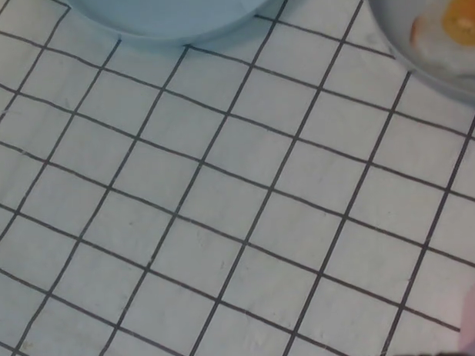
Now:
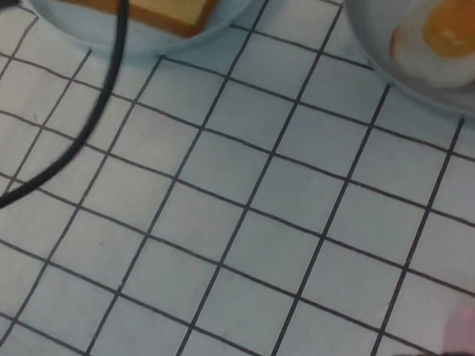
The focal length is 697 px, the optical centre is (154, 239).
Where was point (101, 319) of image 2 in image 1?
[131, 293]
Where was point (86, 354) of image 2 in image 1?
[117, 326]
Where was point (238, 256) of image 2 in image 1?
[262, 235]
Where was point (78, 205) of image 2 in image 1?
[109, 187]
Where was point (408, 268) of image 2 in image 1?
[428, 247]
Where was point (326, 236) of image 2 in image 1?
[348, 216]
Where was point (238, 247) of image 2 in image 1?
[262, 226]
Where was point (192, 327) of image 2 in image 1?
[219, 301]
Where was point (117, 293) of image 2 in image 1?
[146, 269]
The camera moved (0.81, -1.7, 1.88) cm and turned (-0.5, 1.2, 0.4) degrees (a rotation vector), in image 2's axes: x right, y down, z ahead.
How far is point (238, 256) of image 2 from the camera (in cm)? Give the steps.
Same point in image 1: (262, 235)
Lens distortion: small
With the camera's turn undone = (262, 235) rotated by (0.5, -1.2, -0.4) degrees = (247, 228)
Disparity in y = 228 - 256 = -28 px
Pixels from centre = 228 - 239 = -11 px
Depth = (focal length * move down - pixels from centre * move ahead) / disparity = (697 * (-1.7) - (-11) * 1.88) / (-28) = (-1184.9 - (-20.68)) / (-28) = -1164.22 / (-28) = 41.6 cm
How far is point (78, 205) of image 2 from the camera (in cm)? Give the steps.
Same point in image 1: (109, 187)
Lens distortion: small
With the camera's turn undone = (109, 187) rotated by (0.5, -1.2, -0.4) degrees = (94, 181)
Disparity in y = 181 - 205 = -24 px
Pixels from centre = 181 - 239 = -58 px
Depth = (focal length * move down - pixels from centre * move ahead) / disparity = (697 * (-1.7) - (-58) * 1.88) / (-24) = (-1184.9 - (-109.04)) / (-24) = -1075.86 / (-24) = 44.8 cm
